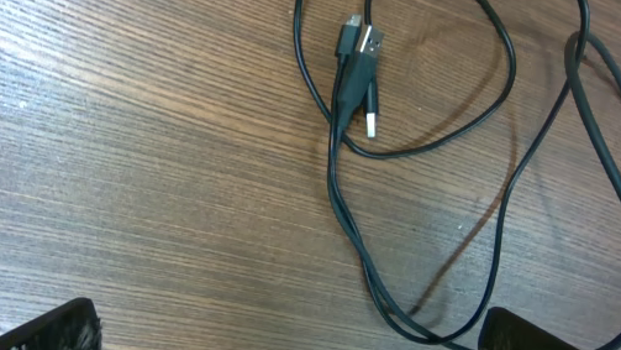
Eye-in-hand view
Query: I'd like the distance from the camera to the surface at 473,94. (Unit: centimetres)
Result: 23.7
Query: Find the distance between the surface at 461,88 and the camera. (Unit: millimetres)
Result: 235
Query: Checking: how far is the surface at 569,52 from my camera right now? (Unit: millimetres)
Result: 251
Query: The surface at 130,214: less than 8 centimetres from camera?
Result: Nope
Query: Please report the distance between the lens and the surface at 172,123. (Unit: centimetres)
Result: 19.8
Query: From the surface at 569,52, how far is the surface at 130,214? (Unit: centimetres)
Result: 27.1
